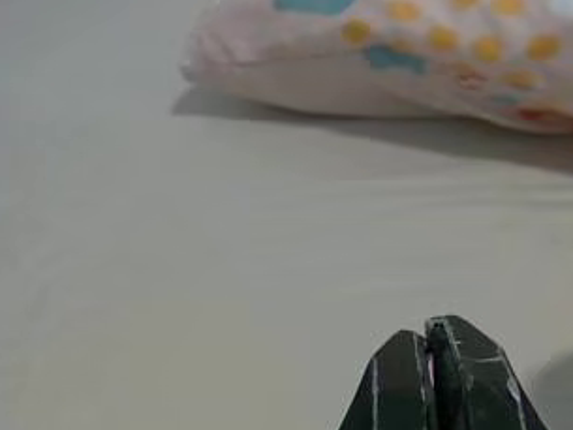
**How far away from the viewer does the point at (126, 207) sit? Round it.**
0.44 m

**Is the point at (260, 325) less than 0.6 m from the camera? (yes/no)**
Yes

**How far is the point at (126, 207) located from the point at (325, 17)? Round it.**
0.15 m

**0.21 m — is the point at (327, 66) closer than that to the camera? (yes/no)**
No

**In this picture, how far from the camera is the point at (372, 158)? Round it.**
0.45 m

**Where along the depth axis is the point at (371, 288), counting from the camera? Round it.**
0.37 m

**Say how far the point at (0, 2) is from the point at (372, 158). Round it.**
0.50 m

**camera to the point at (325, 17) longer than camera to the point at (0, 2)? (yes/no)**
No

